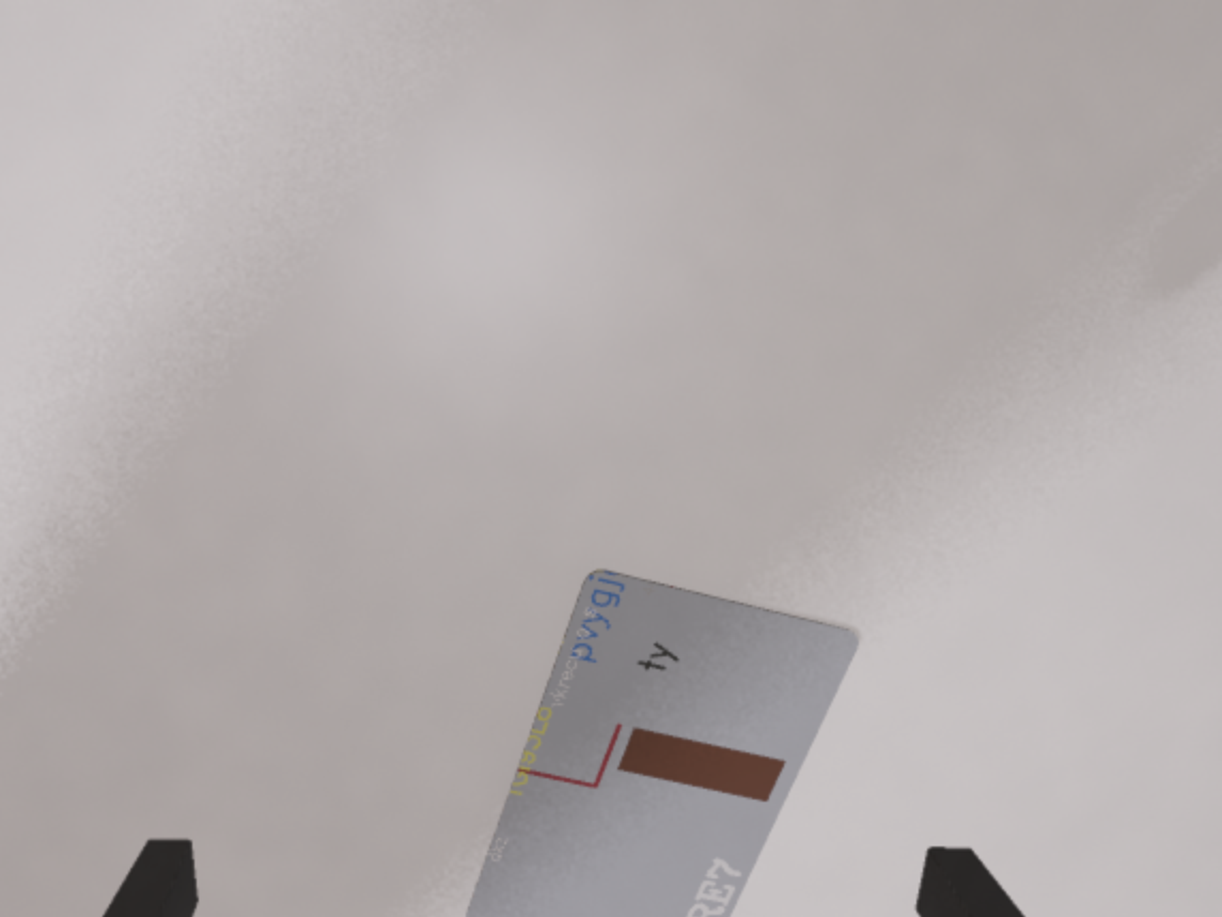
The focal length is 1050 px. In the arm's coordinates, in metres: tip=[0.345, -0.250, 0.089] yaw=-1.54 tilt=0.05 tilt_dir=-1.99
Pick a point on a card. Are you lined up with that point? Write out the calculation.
Card: pixel (654, 770)
Spot straight below the gripper: (517, 613)
Gap right in the picture: about 0.028 m
Gap up in the picture: about -0.034 m
Picture right, in the arm's axes = (cos(yaw), sin(yaw)) = (cos(-1.54), sin(-1.54)) = (0.031, -1.000)
Picture up, in the arm's axes = (-sin(yaw), cos(yaw)) = (1.000, 0.031)
Move = gap right * picture right + gap up * picture up = 0.028 * (0.031, -1.000) + (-0.034) * (1.000, 0.031) = (-0.033, -0.029) m
New position = tip + move = (0.345, -0.250) + (-0.033, -0.029) = (0.312, -0.279) m
Distance to move = sqrt((-0.033)^2 + (-0.029)^2) = 0.044 m
Lined up (within 0.02 m)? 0.044 >= 0.02, so no
